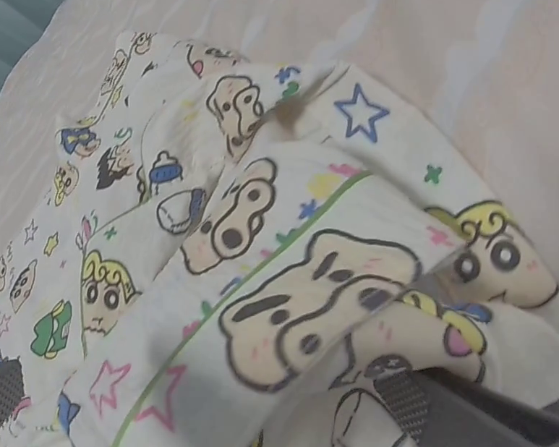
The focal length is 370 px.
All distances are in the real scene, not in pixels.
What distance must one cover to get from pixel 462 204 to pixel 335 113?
0.226 ft

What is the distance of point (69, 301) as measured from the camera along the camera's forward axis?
245 mm

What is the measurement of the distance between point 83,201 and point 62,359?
12.0 centimetres

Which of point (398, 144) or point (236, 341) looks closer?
point (236, 341)

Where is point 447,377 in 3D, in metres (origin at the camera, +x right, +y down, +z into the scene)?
(0.037, 0.033, 0.078)

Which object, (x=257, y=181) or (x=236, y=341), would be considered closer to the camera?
(x=236, y=341)

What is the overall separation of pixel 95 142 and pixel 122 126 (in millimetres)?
42

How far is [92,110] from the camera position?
0.353m

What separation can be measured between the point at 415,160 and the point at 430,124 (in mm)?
15

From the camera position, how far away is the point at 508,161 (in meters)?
0.124

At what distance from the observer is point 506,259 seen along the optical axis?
0.110 metres

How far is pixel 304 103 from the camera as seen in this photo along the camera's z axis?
169 millimetres

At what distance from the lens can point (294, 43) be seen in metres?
0.204

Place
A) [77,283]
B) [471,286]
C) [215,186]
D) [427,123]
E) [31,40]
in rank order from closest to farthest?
1. [471,286]
2. [427,123]
3. [215,186]
4. [77,283]
5. [31,40]

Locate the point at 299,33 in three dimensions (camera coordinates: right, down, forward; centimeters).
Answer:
(1.6, -11.0, 20.5)

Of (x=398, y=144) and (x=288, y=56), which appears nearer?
(x=398, y=144)

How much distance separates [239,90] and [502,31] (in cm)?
12.2

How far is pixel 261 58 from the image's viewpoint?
21.7cm

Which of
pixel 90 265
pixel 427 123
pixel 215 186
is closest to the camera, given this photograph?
pixel 427 123

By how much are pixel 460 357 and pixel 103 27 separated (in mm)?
587

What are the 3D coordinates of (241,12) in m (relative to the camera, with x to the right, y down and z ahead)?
(-0.023, -0.156, 0.252)

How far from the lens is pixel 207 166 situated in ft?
0.657

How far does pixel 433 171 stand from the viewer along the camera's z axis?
0.435 feet
